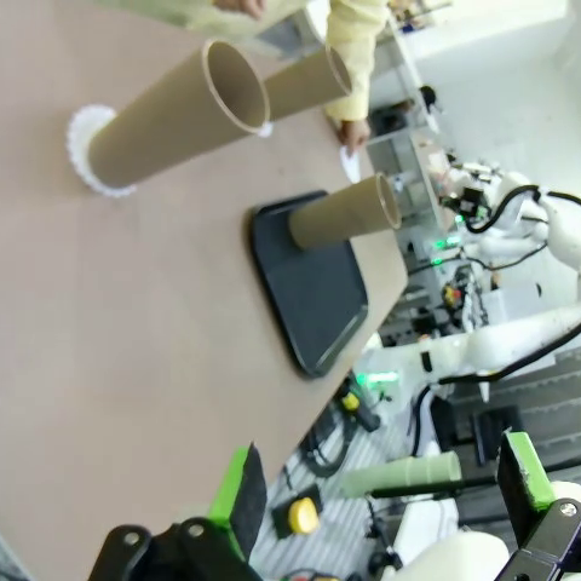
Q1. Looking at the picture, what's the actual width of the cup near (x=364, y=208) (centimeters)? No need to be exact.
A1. ~7 centimeters

